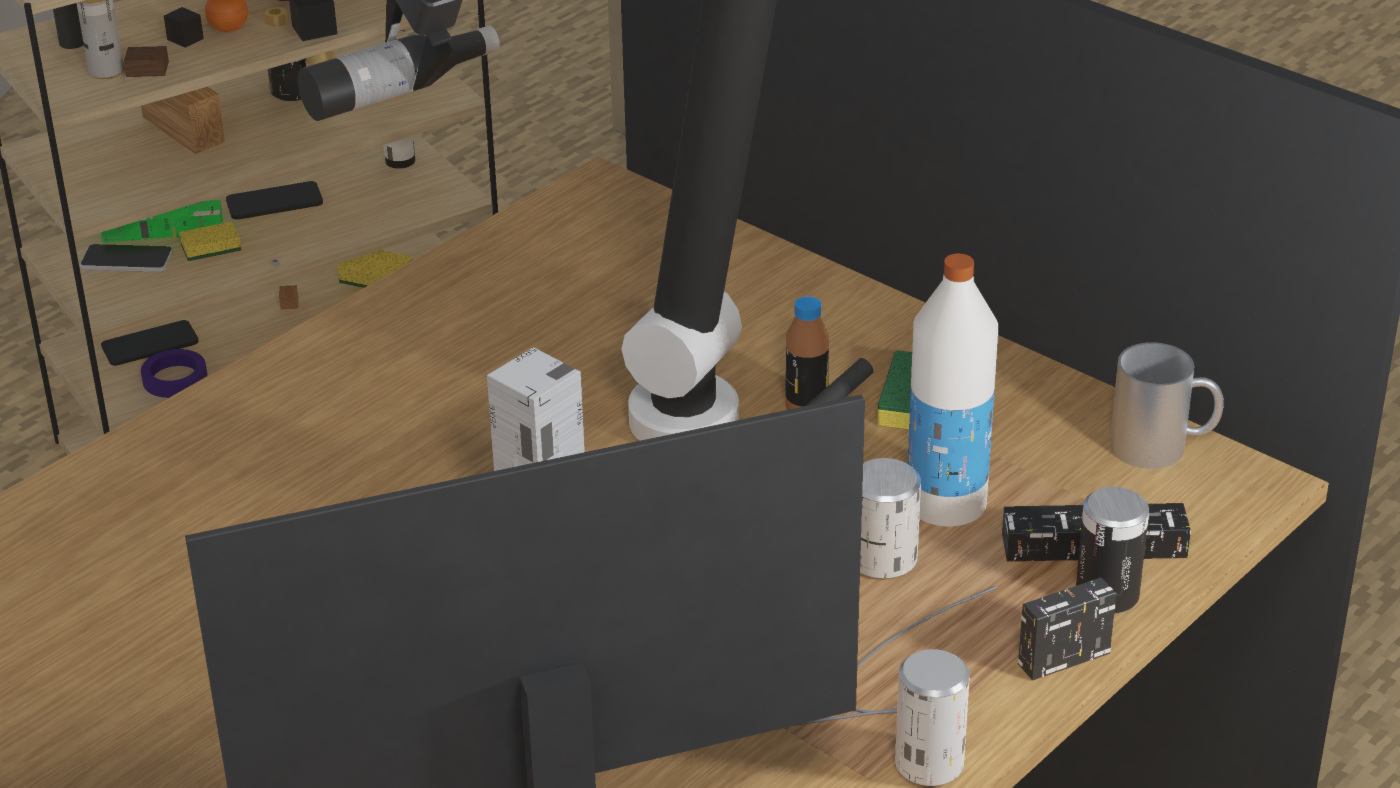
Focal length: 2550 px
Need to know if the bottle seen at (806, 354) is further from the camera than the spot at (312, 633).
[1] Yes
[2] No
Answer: [1]
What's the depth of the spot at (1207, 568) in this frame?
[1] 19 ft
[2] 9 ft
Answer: [2]
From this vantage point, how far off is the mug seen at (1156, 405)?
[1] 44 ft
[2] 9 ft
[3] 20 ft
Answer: [2]
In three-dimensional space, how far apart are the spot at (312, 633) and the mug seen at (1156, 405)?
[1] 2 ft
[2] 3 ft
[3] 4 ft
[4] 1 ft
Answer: [3]
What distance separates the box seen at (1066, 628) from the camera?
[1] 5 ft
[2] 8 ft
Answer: [2]
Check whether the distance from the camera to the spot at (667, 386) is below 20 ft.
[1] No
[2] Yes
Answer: [2]
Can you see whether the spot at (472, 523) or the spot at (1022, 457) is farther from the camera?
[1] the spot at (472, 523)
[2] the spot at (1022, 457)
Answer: [2]
